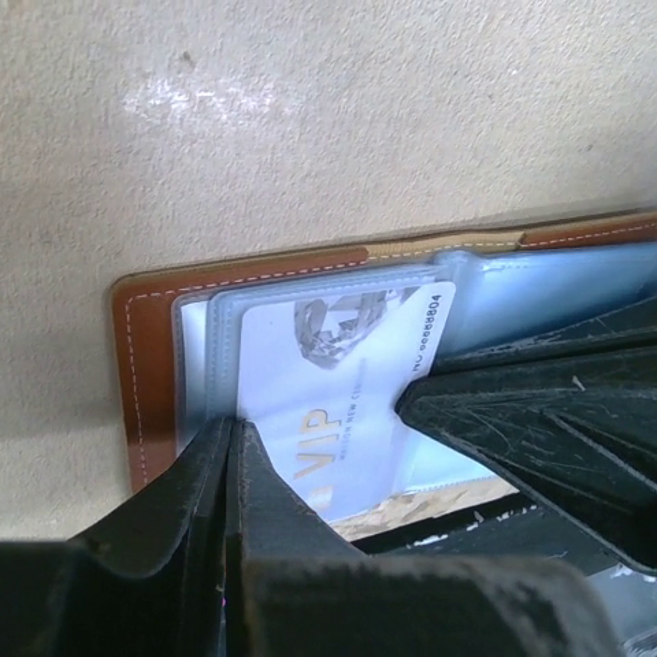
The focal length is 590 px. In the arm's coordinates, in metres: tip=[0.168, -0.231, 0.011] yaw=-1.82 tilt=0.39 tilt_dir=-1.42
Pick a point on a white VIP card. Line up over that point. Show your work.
White VIP card: at (329, 397)
Where the gripper would land: (218, 405)
Error right in the picture ≈ 0.028 m
Error up in the picture ≈ 0.002 m
Picture right, in the arm's axes = (cos(yaw), sin(yaw)) = (cos(-1.82), sin(-1.82)) = (-0.247, -0.969)
Picture up, in the arm's axes = (-sin(yaw), cos(yaw)) = (0.969, -0.247)
Move = error right · picture right + error up · picture up = 0.028 · (-0.247, -0.969) + 0.002 · (0.969, -0.247) = (-0.005, -0.028) m
Target = tip + move = (0.168, -0.231) + (-0.005, -0.028) = (0.163, -0.259) m
Length of the move = √((-0.005)² + (-0.028)²) = 0.028 m
Lined up before moving (within 0.02 m)? 0.028 ≥ 0.02, so no
